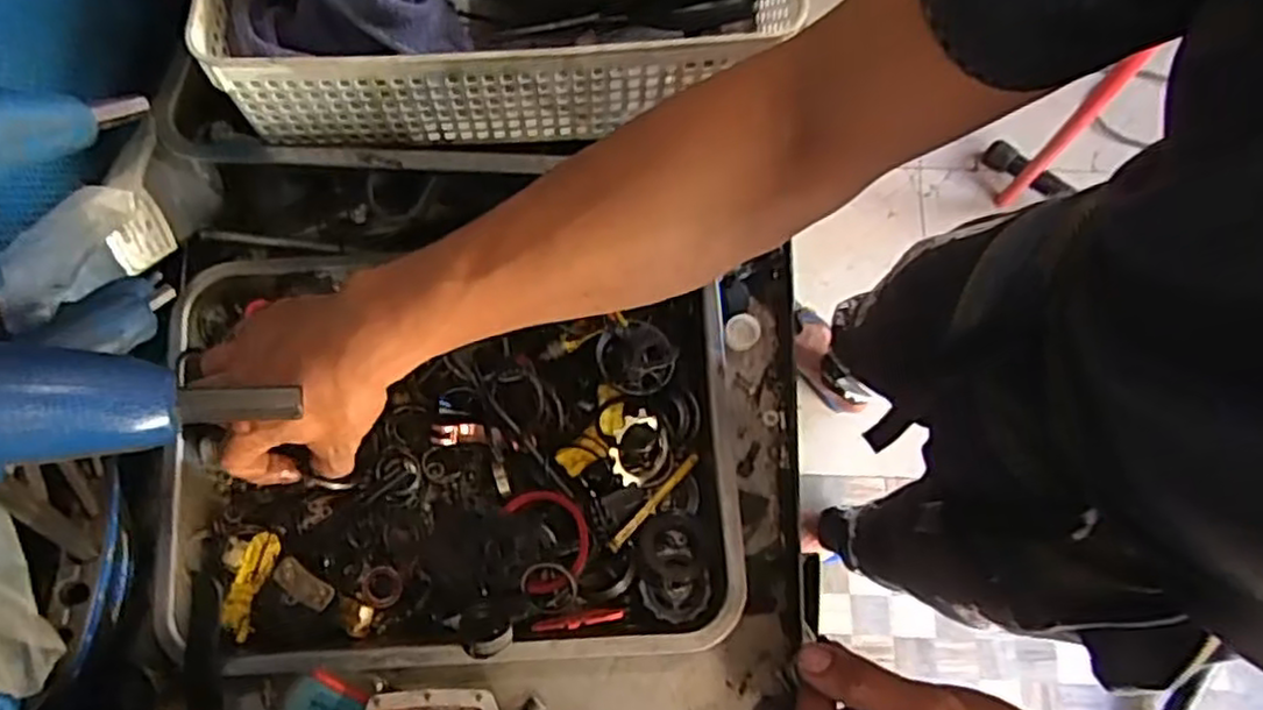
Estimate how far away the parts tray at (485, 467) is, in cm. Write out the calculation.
Endpoints: (164, 460), (735, 460)
True span ≈ 36.4 cm
Apparent span = 735 - 164 = 571 px
Focal length ≈ 800 px
Depth = focal length · true span / apparent span = 800 · 36.4 / 571 = 51.0 cm
